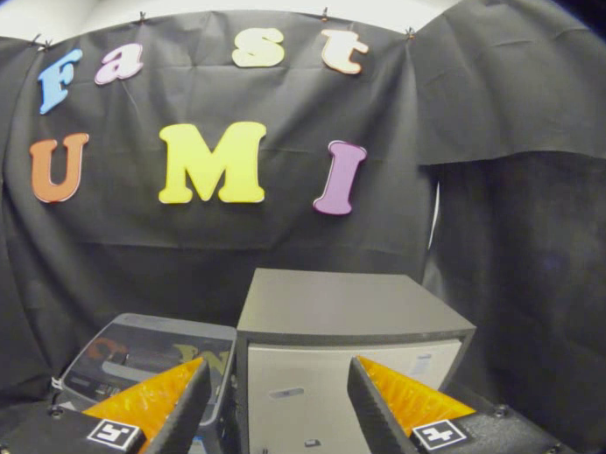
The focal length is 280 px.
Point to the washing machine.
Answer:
(153, 372)

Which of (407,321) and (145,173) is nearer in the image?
(407,321)

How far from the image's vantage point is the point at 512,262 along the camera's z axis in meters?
0.611

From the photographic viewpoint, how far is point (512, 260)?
24.09 inches

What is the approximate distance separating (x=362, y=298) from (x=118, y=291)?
0.954m

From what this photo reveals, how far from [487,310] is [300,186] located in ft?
2.478

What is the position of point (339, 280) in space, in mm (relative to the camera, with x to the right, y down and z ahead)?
(78, 129, 589)

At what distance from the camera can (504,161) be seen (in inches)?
24.57

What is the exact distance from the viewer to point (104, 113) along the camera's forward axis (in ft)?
2.729

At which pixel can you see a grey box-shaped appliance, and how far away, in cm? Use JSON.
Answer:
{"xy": [328, 389], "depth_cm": 36.2}

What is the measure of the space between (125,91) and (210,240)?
31.71 inches

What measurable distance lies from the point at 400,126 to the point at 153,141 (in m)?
0.900

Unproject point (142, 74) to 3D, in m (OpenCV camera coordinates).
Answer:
(-0.623, -0.734, 0.833)

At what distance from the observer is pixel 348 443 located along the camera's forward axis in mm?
403

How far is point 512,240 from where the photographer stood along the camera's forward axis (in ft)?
2.015

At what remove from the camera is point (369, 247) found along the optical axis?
3.207 feet

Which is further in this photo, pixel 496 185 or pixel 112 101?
pixel 112 101

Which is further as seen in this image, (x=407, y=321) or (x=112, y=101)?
(x=112, y=101)

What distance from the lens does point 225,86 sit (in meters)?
0.873
